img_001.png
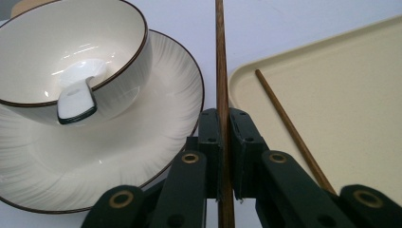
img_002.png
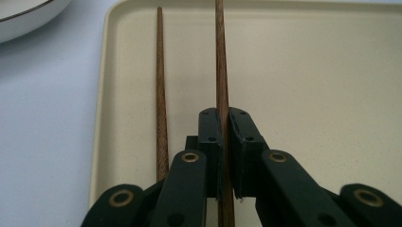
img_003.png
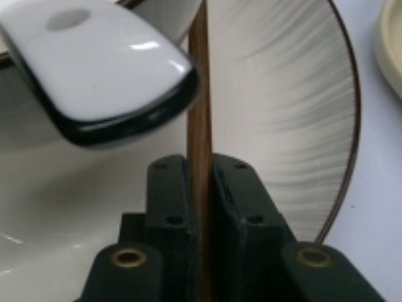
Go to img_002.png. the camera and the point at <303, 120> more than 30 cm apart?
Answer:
Nope.
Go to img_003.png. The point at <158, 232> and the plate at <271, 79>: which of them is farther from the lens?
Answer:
The plate at <271, 79> lies farther out.
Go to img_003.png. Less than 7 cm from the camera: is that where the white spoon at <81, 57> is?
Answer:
Yep.
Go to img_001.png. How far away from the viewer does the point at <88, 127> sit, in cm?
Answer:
18.0 cm from the camera.
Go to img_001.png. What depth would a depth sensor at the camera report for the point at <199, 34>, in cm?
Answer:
It's about 25.2 cm away.
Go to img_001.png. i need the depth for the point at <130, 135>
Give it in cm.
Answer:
It's about 17.6 cm away.
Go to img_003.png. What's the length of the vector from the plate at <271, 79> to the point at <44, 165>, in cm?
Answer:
Best guess: 7.8 cm.
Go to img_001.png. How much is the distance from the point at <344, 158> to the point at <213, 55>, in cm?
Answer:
They're about 16.0 cm apart.
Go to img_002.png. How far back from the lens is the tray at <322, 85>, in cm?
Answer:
About 16.8 cm.
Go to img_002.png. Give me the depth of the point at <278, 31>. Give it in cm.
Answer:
I'd say 20.4 cm.
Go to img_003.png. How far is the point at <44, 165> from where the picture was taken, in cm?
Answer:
That's 12.7 cm.
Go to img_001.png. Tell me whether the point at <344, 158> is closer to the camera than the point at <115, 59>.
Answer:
Yep.
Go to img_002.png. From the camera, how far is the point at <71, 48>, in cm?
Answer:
It's 15.7 cm away.
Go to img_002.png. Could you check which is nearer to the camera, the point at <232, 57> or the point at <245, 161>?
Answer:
That would be the point at <245, 161>.
